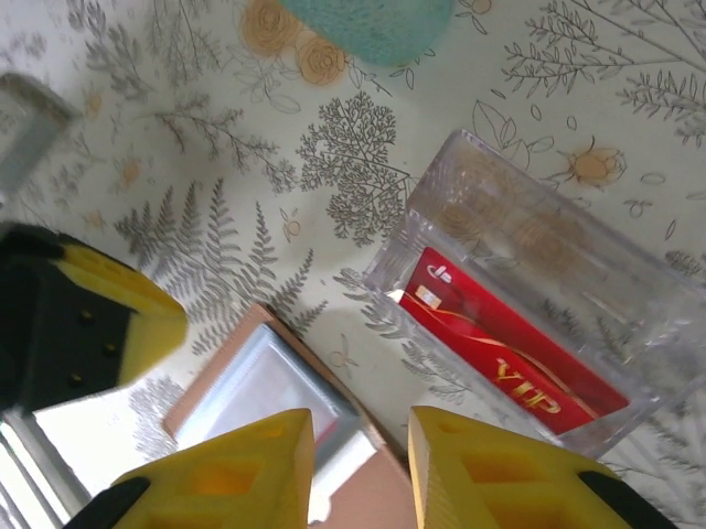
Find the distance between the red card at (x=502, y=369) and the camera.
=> About 173 millimeters
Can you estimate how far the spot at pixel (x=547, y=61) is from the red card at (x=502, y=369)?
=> About 135 millimeters
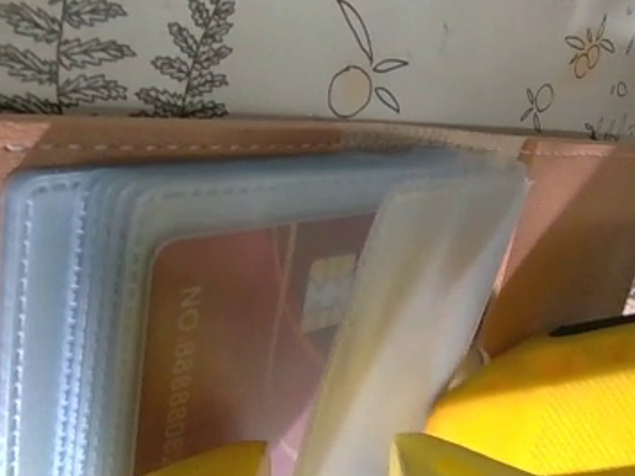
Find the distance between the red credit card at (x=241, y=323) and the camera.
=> About 86 millimeters
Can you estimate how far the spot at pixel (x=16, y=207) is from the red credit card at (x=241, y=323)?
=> About 30 millimeters
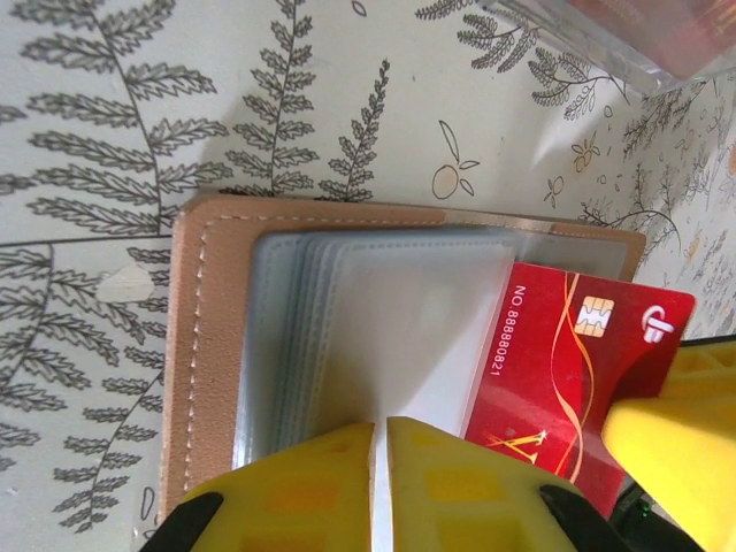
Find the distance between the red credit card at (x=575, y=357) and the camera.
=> About 121 millimeters
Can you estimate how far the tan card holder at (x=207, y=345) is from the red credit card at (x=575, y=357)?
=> About 97 millimeters
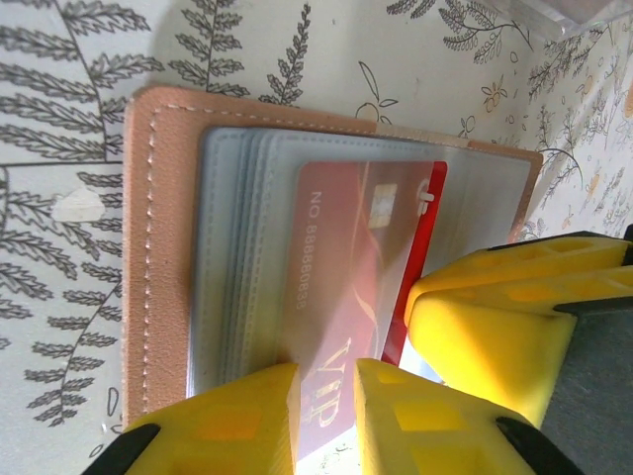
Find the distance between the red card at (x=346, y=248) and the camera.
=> About 91 millimeters
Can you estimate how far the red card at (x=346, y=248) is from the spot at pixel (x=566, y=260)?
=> About 68 millimeters
